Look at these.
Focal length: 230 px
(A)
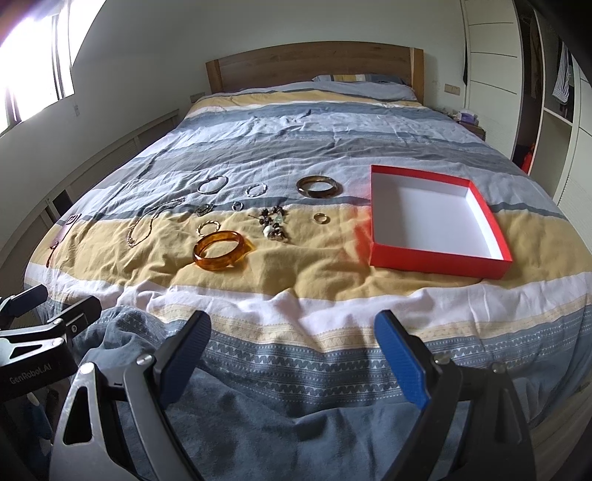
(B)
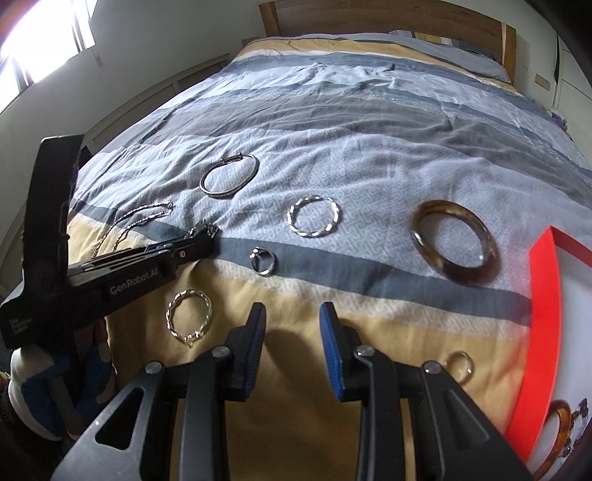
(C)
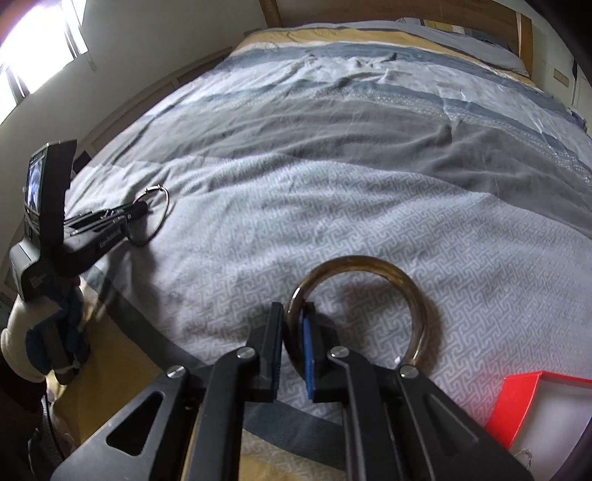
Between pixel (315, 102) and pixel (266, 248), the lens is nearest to pixel (266, 248).
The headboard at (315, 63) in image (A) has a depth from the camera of 137.8 cm.
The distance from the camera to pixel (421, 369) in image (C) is 9.0 cm.
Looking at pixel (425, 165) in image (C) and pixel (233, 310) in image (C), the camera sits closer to pixel (233, 310) in image (C).
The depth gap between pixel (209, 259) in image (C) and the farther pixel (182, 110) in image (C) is 27.6 cm.
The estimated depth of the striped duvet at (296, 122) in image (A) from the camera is 80.3 cm.
